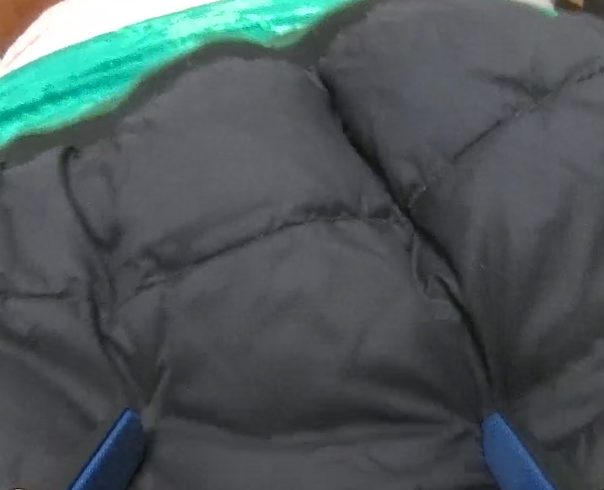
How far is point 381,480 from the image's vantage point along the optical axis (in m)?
0.084

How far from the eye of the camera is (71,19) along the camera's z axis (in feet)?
3.541

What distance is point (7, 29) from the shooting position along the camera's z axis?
4.147ft

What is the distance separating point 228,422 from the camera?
100mm

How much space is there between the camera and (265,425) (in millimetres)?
98

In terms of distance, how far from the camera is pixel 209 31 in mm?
640

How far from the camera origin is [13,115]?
0.522m

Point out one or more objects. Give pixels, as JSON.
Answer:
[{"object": "black puffy quilted jacket", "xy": [315, 267]}]

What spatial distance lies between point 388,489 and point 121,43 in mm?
863

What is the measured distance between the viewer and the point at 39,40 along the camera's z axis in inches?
43.65

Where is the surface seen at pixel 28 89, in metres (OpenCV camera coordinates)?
(-0.496, -0.299, 0.598)

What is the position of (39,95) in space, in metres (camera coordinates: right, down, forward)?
(-0.427, -0.259, 0.549)
